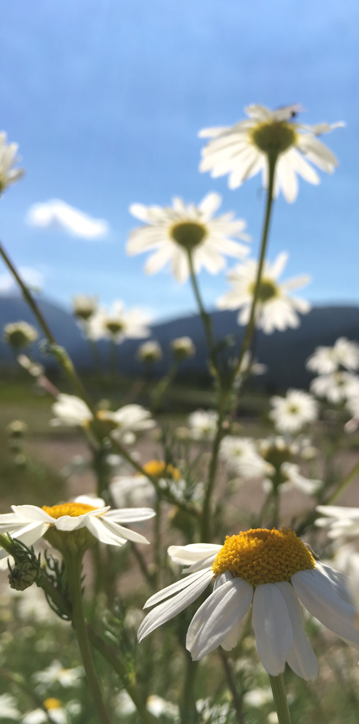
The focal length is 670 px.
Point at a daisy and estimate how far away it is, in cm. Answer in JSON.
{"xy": [265, 144], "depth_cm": 13.5}
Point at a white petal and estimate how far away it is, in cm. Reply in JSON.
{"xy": [300, 640], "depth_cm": 7.6}
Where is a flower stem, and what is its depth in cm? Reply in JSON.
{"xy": [260, 263], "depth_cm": 13.1}
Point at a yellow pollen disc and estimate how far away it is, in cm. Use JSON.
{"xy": [263, 556], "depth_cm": 8.2}
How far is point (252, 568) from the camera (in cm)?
8.2
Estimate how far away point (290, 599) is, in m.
0.079
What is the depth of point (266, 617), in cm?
7.6
